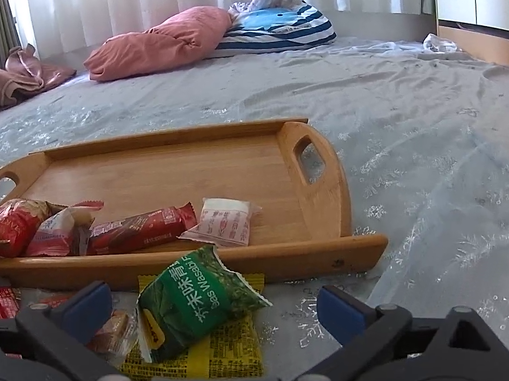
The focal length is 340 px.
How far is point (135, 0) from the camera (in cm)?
147.4
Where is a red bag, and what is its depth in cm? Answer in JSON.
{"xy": [2, 228], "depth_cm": 22.4}
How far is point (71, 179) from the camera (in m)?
0.369
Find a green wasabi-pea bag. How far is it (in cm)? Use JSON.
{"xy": [201, 300], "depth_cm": 15.1}
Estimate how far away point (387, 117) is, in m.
0.422
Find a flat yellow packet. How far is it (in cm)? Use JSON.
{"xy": [220, 351], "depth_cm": 14.6}
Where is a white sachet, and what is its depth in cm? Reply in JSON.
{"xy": [225, 225], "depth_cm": 22.7}
